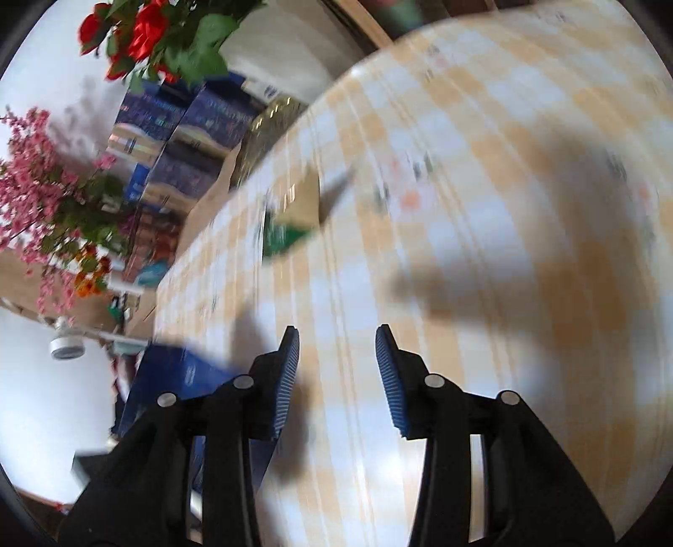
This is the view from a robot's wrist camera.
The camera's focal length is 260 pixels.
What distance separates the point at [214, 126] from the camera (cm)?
Approximately 48.2 cm
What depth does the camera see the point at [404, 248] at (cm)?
Approximately 17.0 cm
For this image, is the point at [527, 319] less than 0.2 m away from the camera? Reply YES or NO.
YES
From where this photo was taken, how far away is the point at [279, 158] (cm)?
Approximately 31.9 cm
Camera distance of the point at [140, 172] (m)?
Approximately 0.597 m
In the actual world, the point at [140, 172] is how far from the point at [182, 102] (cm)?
Approximately 33.7 cm
